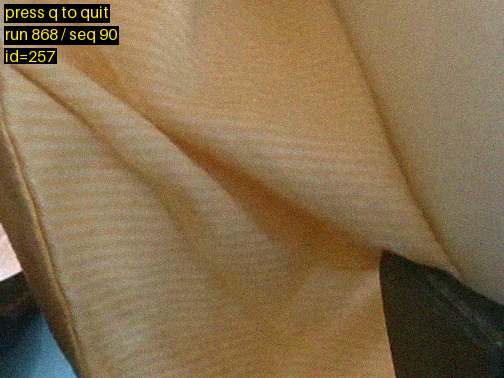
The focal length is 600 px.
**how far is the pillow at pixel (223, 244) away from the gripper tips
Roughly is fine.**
4 cm

